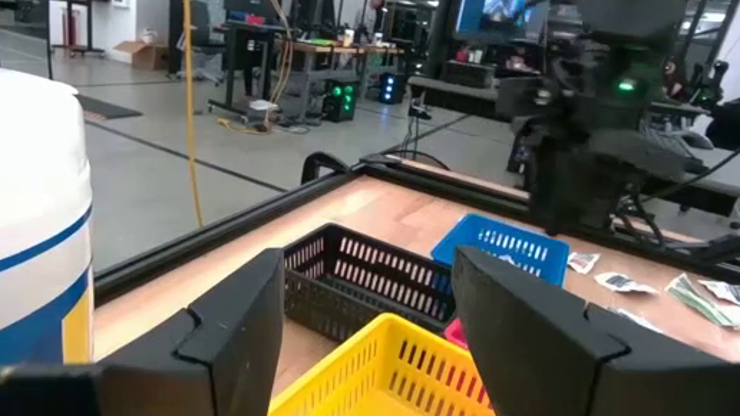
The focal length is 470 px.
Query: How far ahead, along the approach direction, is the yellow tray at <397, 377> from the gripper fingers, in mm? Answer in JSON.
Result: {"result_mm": 158}
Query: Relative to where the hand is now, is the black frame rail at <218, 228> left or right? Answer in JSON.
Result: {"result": "left"}
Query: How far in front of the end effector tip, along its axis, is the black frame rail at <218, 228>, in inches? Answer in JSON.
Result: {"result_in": 14.3}
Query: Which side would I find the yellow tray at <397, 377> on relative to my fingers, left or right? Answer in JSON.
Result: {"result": "right"}
